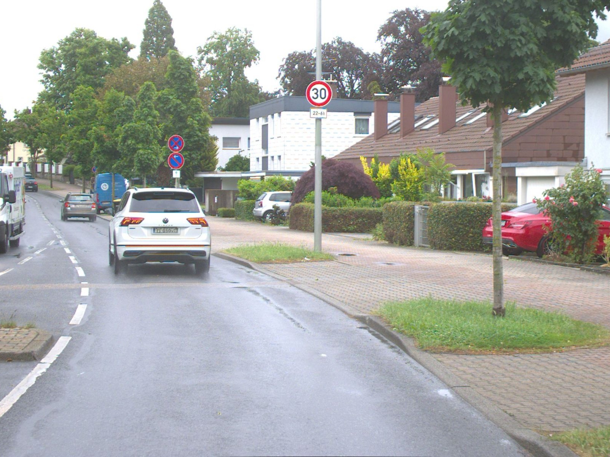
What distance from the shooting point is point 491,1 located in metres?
14.2

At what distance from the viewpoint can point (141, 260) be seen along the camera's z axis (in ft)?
78.4

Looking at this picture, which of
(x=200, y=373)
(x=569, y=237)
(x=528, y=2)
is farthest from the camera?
(x=569, y=237)

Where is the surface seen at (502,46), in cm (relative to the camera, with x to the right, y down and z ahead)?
(216, -198, 1430)

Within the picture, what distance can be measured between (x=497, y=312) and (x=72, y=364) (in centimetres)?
584

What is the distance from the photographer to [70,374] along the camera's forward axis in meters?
11.5

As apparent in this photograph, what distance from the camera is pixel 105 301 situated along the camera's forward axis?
1836 cm

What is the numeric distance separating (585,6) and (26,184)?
2264cm

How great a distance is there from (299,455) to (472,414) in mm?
2109

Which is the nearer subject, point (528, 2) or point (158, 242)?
point (528, 2)

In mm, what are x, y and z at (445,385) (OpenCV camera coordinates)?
(1180, 1311, 10991)

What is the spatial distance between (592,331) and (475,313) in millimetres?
1831

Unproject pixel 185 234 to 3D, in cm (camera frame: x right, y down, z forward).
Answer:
(-218, 11, 2393)

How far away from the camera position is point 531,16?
15.0 m

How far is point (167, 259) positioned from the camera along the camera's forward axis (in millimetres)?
23800

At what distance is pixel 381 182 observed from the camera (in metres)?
55.0

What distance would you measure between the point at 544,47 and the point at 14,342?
6.51m

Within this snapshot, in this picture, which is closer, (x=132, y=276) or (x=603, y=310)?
(x=603, y=310)

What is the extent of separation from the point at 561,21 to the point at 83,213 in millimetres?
52729

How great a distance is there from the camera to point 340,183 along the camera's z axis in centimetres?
5463

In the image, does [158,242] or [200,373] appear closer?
[200,373]

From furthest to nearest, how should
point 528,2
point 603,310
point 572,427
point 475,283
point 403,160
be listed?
point 403,160
point 475,283
point 603,310
point 528,2
point 572,427

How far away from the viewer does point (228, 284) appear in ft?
72.1
